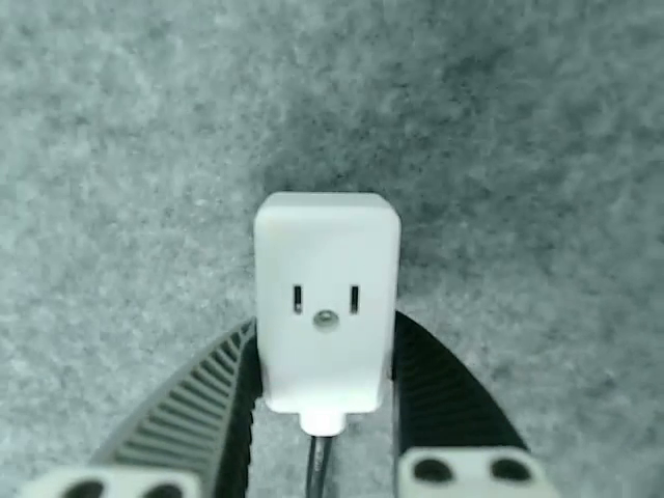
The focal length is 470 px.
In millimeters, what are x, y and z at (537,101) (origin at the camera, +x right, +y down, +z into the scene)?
(53, -38, 120)

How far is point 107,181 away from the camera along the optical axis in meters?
0.130

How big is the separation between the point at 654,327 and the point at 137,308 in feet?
0.501

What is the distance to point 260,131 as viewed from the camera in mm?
125

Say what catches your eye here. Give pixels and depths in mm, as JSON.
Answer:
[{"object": "white outlet socket", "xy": [327, 302], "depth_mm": 106}]

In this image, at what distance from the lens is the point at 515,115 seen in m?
0.122

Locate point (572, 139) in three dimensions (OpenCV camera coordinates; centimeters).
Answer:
(6.3, -2.9, 12.3)

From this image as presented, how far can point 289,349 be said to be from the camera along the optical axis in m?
0.110

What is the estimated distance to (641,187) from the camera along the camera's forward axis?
12.5cm

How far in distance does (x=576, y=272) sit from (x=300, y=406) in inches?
3.35

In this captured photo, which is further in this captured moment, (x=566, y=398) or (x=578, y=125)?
(x=566, y=398)

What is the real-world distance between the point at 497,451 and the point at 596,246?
0.078m

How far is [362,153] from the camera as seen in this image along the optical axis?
12.6 centimetres

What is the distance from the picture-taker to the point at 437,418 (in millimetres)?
88

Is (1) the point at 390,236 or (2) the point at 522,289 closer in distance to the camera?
(1) the point at 390,236

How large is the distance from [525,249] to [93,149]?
12.2 centimetres

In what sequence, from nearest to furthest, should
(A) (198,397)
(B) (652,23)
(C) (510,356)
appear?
(A) (198,397) → (B) (652,23) → (C) (510,356)

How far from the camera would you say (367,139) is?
125 mm
